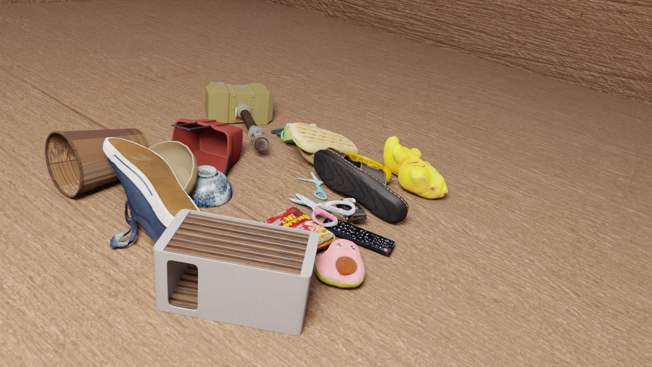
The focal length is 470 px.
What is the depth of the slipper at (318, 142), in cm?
121.5
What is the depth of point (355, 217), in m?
0.99
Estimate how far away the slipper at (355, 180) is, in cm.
105.4
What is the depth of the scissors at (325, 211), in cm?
100.5
